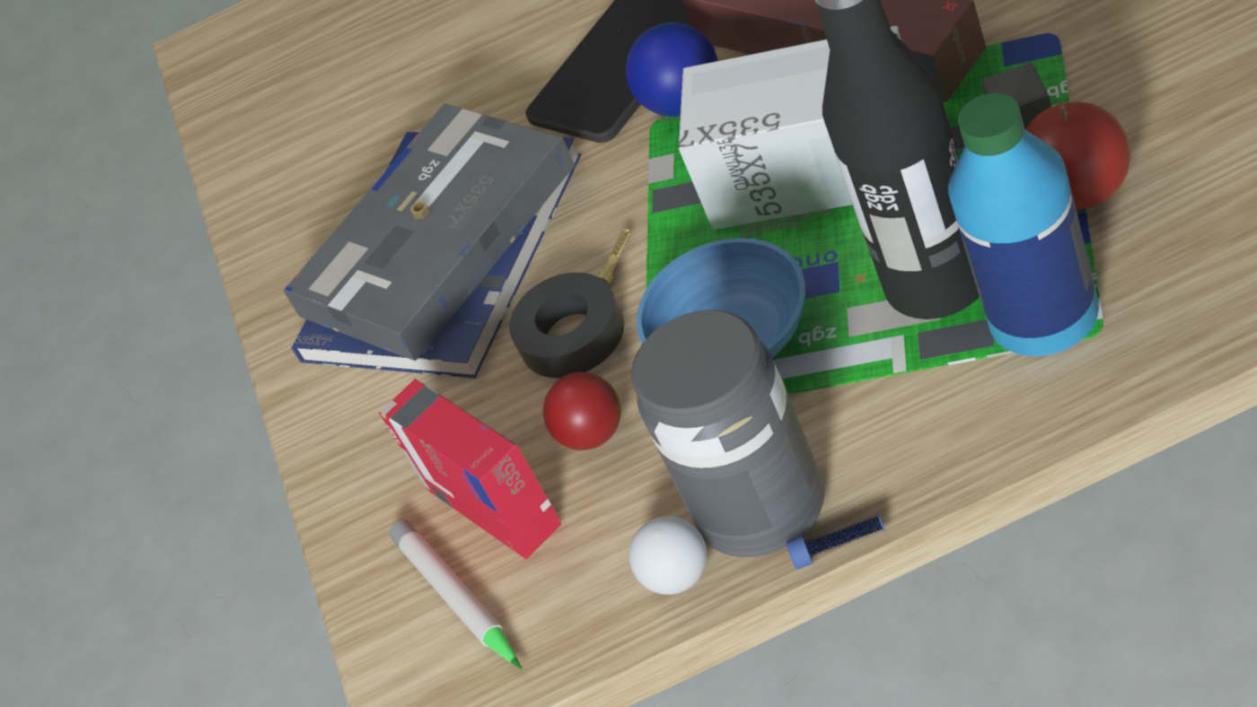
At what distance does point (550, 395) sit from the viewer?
1245 mm

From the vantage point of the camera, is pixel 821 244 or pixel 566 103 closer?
pixel 821 244

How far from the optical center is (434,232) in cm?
135.7

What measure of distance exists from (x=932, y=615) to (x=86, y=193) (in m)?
1.37

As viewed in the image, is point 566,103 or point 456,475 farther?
point 566,103

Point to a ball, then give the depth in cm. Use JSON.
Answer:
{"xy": [582, 411], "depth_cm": 123.4}

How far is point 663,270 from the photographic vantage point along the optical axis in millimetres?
1292

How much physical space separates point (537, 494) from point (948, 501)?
21.5 cm

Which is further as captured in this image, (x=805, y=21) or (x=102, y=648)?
(x=102, y=648)

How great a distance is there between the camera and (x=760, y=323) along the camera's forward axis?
1.28 m

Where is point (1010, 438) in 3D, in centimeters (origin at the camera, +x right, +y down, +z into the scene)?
(19.6, 4.3, 118.0)

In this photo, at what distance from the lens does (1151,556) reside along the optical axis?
2.13 m

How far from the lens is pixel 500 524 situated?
121.2 cm

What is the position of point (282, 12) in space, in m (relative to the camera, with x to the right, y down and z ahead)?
(-0.243, -0.240, 1.617)

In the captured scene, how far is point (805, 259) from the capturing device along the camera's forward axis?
1304 millimetres

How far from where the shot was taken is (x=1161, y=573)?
2120 mm

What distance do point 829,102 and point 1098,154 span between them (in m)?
0.17

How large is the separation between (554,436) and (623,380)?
64mm
